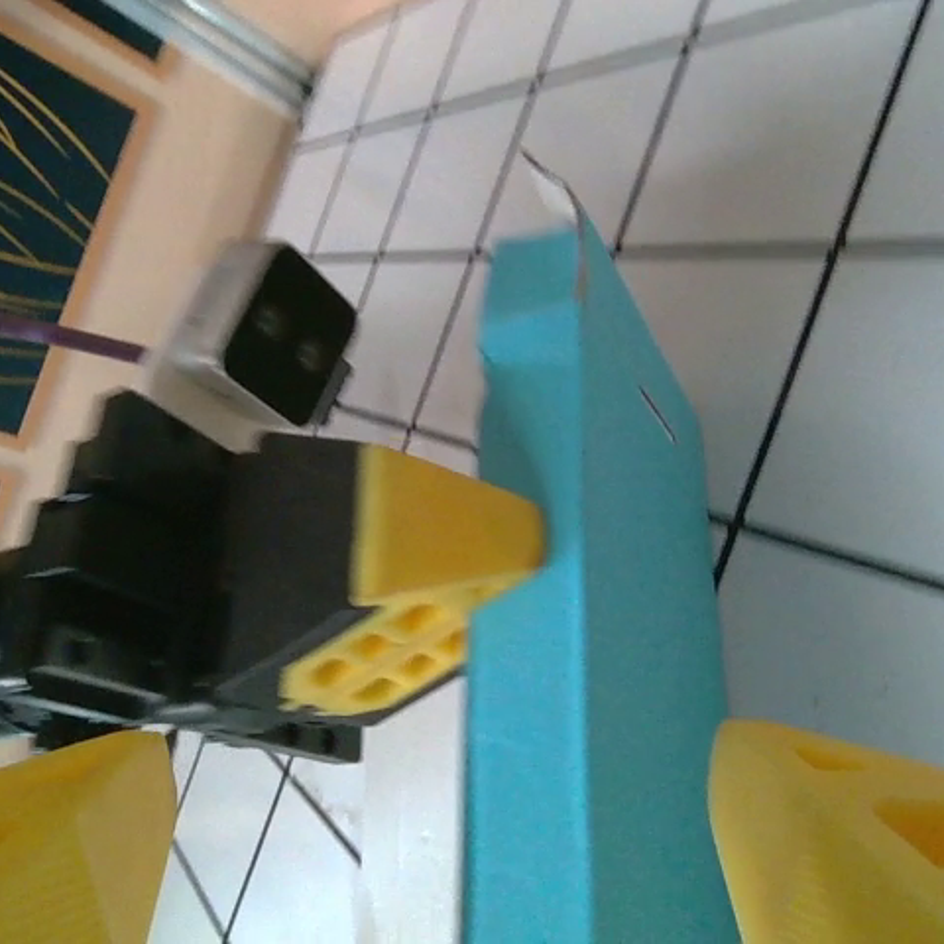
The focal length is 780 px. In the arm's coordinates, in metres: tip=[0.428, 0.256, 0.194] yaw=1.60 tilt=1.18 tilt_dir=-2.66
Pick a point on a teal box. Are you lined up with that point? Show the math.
Teal box: pixel (598, 699)
Spot straight below the gripper: (941, 838)
Error right in the picture ≈ -0.014 m
Error up in the picture ≈ 0.019 m
Picture right, in the arm's axes = (cos(yaw), sin(yaw)) = (cos(1.60), sin(1.60)) = (-0.029, 1.000)
Picture up, in the arm's axes = (-sin(yaw), cos(yaw)) = (-1.000, -0.029)
Move = error right * picture right + error up * picture up = -0.014 * (-0.029, 1.000) + 0.019 * (-1.000, -0.029) = (-0.019, -0.015) m
New position = tip + move = (0.428, 0.256) + (-0.019, -0.015) = (0.409, 0.241) m
Length of the move = sqrt((-0.019)^2 + (-0.015)^2) = 0.024 m
Lined up (within 0.02 m)? 0.024 >= 0.02, so no
